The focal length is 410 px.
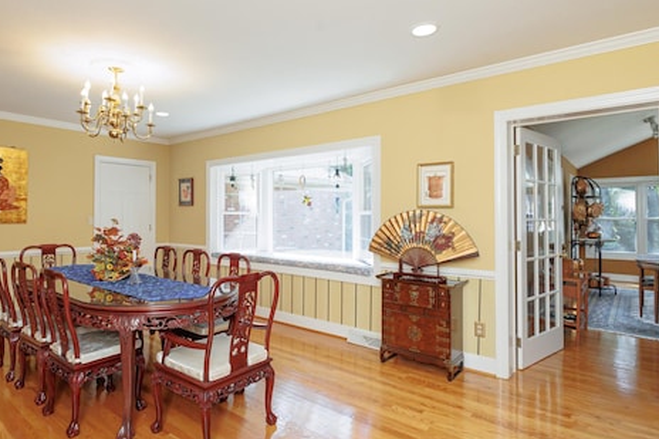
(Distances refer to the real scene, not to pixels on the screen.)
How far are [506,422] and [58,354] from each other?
273 centimetres

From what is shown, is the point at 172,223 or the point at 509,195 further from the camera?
the point at 172,223

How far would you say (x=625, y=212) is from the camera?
836 centimetres

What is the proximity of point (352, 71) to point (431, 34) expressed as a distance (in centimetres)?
80

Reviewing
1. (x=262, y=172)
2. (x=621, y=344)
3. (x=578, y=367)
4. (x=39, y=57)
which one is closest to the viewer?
(x=39, y=57)

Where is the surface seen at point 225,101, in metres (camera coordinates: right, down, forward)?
(-1.08, -1.21, 4.08)

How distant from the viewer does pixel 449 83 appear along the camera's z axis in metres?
3.49

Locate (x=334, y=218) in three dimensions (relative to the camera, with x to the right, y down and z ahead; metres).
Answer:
(0.04, -0.02, 4.89)

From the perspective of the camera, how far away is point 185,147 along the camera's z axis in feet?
19.2

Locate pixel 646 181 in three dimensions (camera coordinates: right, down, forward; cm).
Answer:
(575, -72, 801)

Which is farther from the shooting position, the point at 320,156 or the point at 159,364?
the point at 320,156

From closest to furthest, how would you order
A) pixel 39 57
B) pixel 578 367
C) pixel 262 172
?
pixel 39 57 → pixel 578 367 → pixel 262 172

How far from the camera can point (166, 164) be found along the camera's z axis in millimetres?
6056

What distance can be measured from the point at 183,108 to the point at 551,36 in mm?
3389

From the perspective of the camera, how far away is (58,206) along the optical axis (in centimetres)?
480

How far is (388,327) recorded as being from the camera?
351 cm

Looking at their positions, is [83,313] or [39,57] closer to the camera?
[83,313]

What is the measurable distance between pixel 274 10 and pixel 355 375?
2644 mm

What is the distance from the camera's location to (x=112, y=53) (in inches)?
110

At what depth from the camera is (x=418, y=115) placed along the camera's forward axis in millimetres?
3689

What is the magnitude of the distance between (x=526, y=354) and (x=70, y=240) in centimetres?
513

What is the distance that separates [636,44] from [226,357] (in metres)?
3.19

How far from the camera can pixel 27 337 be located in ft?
8.50
